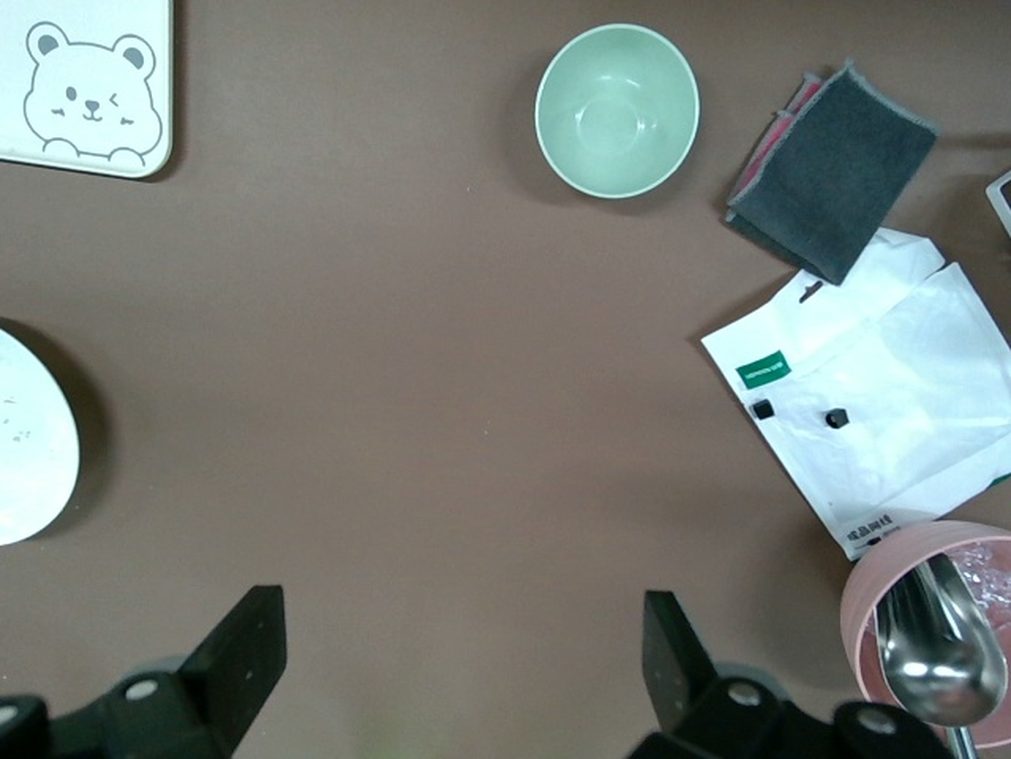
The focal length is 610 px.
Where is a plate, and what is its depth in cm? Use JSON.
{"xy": [40, 449], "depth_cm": 57.0}
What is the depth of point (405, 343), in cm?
54.7
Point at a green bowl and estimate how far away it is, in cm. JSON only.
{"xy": [616, 114], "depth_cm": 48.6}
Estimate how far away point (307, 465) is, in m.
0.578
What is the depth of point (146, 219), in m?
0.529
